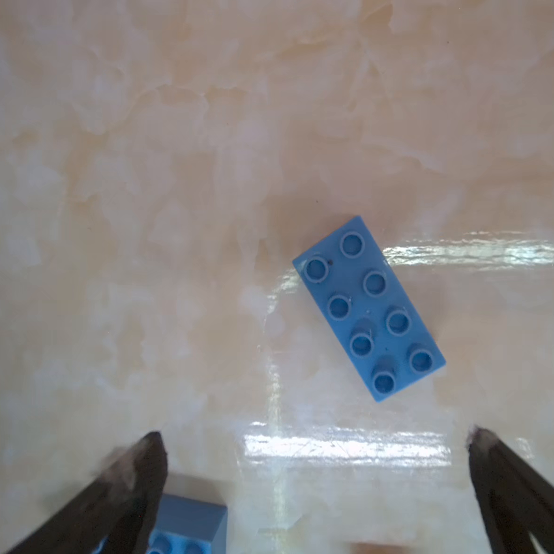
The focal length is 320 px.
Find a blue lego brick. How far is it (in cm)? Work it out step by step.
Position in the image: (347, 276)
Endpoints: (333, 330), (403, 289)
Size in the image = √((403 − 333)² + (330 − 289)²) = 81 px
Physical size ≈ 2.9 cm
Depth = focal length × physical size ÷ size in the image = 320 × 2.9 ÷ 81 = 11.5 cm
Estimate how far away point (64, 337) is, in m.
0.164
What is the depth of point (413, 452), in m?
0.147
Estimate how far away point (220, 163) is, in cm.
14.4
